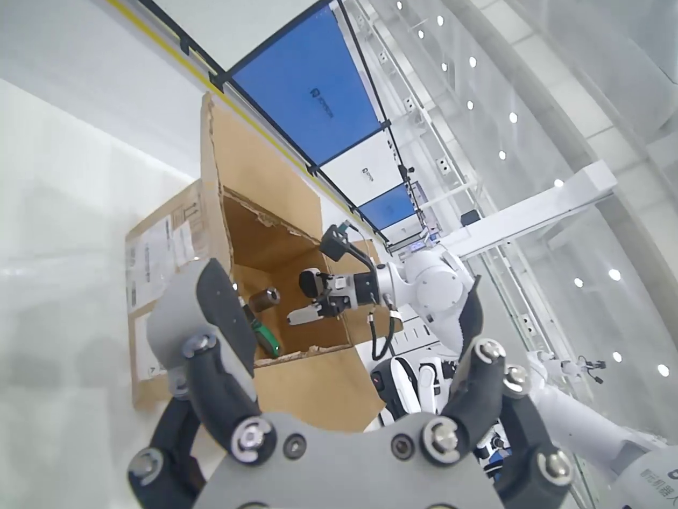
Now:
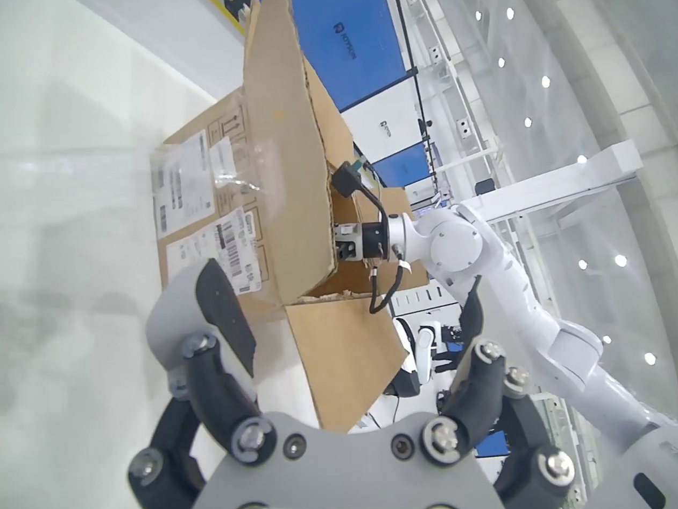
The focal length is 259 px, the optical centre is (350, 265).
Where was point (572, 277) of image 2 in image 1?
[570, 296]
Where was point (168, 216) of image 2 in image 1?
[137, 291]
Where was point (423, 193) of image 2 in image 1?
[411, 229]
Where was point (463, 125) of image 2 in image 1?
[442, 163]
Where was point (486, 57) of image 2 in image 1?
[455, 102]
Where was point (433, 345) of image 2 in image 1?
[435, 383]
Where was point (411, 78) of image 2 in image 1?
[386, 129]
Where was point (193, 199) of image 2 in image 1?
[159, 275]
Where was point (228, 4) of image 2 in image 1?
[213, 78]
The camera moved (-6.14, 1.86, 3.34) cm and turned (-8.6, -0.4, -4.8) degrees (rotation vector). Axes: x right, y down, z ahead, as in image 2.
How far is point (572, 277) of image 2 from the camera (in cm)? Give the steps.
Match in image 1: (570, 296)
Lens distortion: too large to triangulate
Estimated depth ≈ 635.5 cm
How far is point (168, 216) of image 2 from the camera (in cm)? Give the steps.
Match in image 1: (137, 291)
Lens distortion: too large to triangulate
Estimated depth ≈ 28.9 cm
